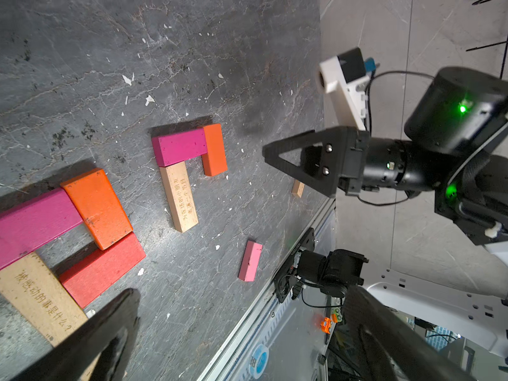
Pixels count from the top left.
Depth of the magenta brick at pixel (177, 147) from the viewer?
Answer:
225 millimetres.
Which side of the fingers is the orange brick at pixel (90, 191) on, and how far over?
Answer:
Around 120 millimetres to the left.
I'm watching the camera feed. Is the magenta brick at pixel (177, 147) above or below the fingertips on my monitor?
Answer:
The magenta brick at pixel (177, 147) appears above the fingertips in the frame.
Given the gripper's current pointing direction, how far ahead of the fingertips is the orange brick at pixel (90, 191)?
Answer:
About 85 millimetres along the axis.
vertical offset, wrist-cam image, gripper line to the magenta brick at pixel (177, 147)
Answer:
Estimate: 17 millimetres up.
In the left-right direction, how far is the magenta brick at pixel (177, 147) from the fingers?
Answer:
From here, 69 millimetres to the left.
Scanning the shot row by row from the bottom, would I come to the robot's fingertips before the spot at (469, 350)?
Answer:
No.
